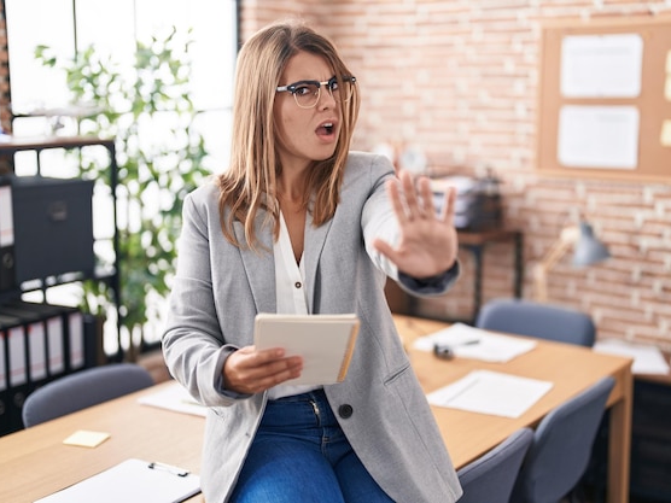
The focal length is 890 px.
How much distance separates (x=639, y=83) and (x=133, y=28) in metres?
2.74

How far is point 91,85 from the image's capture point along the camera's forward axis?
13.3ft

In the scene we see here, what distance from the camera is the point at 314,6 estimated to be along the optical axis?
19.0ft

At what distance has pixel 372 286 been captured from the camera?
1.95 meters

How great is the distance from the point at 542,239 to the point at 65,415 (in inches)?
131

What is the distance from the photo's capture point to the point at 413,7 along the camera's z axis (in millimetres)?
5566

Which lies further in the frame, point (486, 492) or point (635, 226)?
point (635, 226)

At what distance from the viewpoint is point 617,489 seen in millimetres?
3330

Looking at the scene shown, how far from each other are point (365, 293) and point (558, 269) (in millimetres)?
3560

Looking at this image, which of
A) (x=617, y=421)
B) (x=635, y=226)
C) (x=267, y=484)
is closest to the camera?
(x=267, y=484)

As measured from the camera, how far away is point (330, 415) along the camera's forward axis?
1965 millimetres

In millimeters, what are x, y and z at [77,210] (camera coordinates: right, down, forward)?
(-1032, -164, 3584)

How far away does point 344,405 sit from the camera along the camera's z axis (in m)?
1.92

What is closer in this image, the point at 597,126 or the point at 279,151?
the point at 279,151

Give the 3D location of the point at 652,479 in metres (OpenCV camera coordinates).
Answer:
(1.39, 1.00, 3.91)

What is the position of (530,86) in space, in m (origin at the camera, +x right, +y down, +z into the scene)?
(1.14, -0.97, 5.22)

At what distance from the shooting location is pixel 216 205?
1.97 metres

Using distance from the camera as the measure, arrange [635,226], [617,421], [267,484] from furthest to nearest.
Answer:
1. [635,226]
2. [617,421]
3. [267,484]

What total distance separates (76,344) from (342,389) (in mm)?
2026

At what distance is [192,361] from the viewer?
1.82 metres

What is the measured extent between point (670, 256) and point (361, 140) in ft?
6.94

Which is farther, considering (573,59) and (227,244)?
(573,59)

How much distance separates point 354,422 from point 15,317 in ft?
6.53
